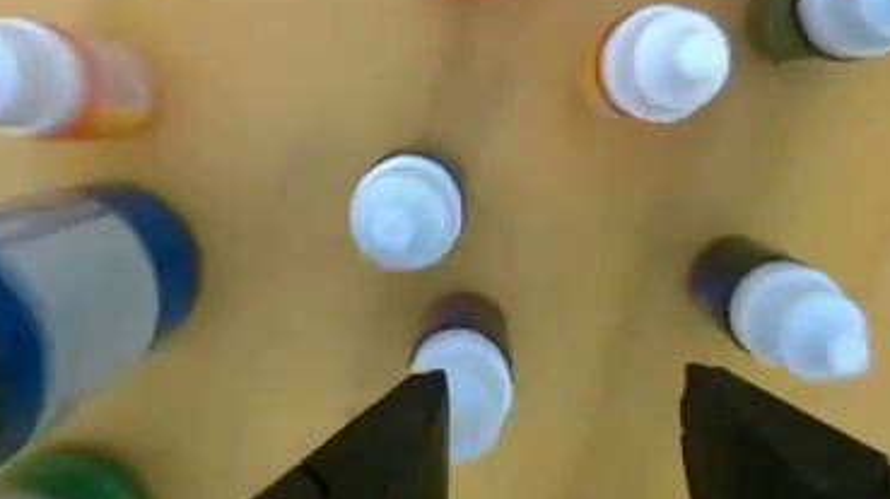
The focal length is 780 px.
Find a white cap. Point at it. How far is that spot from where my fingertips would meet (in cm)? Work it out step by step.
Where the fingertips would meet: at (558, 388), depth ≈ 11.0 cm
White cap: at (408, 203), depth ≈ 11.1 cm
Forward = object depth - fingertip depth = 11.1 - 11.0 = 0.1 cm
Right of the fingertips ≈ -2.1 cm
Down from the fingertips ≈ -2.6 cm
Distance = sqrt(forward^2 + right^2 + down^2) = sqrt(0.1^2 + (-2.1)^2 + (-2.6)^2) = 3.3 cm
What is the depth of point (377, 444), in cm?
7.9
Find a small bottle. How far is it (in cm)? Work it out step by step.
Pixel: (27, 78)
Edges: (12, 133), (39, 23)
Apparent size = sqrt((39 - 12)^2 + (133 - 23)^2) = 113 px
Physical size ≈ 1.7 cm
Depth = focal length * physical size / apparent size = 780 * 1.7 / 113 = 11.7 cm
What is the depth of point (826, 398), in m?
0.16
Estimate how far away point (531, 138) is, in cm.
15.1
